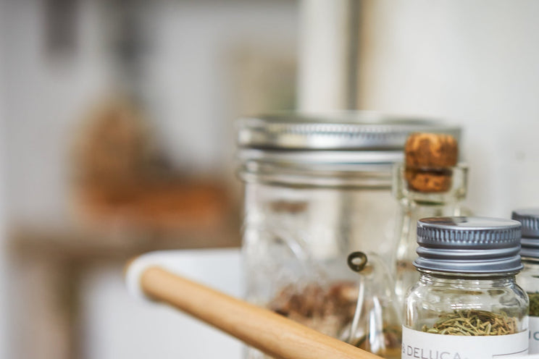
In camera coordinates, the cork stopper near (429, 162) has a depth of 0.514 m.
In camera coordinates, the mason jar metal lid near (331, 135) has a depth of 0.556 m.
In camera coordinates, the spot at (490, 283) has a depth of 0.458 m.
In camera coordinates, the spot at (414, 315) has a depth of 0.464 m.
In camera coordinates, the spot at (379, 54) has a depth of 0.694 m.
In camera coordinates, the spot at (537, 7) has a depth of 0.562 m.
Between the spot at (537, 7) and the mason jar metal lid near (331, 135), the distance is 0.101 m.
